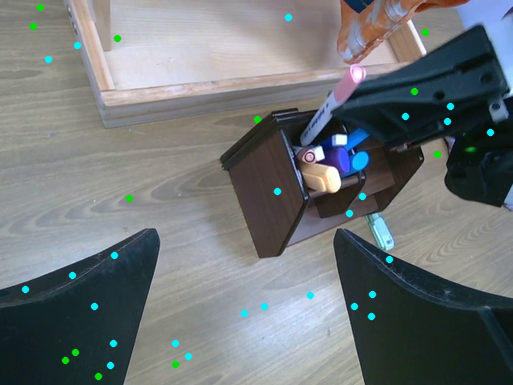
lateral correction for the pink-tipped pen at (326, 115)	64 mm to the right.
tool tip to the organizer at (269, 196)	185 mm.
